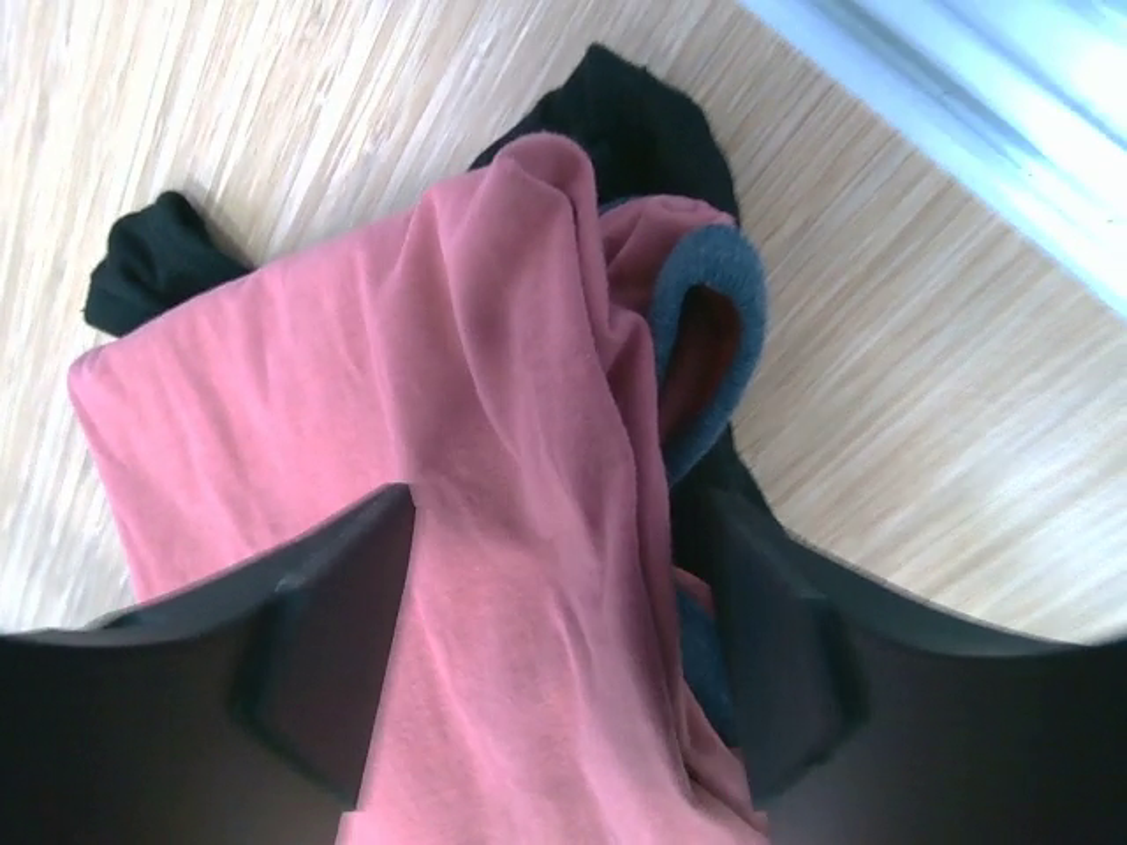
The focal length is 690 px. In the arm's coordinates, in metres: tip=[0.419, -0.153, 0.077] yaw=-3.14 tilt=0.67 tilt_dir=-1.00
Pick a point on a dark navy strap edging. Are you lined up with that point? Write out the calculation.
Dark navy strap edging: at (714, 256)
Spot straight below the gripper: (553, 504)
Error right in the picture ~ 0.028 m
Error up in the picture ~ 0.054 m
Picture right, in the arm's axes = (cos(yaw), sin(yaw)) = (cos(-3.14), sin(-3.14)) = (-1.000, -0.002)
Picture up, in the arm's axes = (-sin(yaw), cos(yaw)) = (0.002, -1.000)
Move = error right * picture right + error up * picture up = 0.028 * (-1.000, -0.002) + 0.054 * (0.002, -1.000) = (-0.028, -0.054) m
New position = tip + move = (0.419, -0.153) + (-0.028, -0.054) = (0.391, -0.207) m
Length of the move = sqrt((-0.028)**2 + (-0.054)**2) = 0.061 m
Lined up (within 0.02 m)? 0.061 >= 0.02, so no
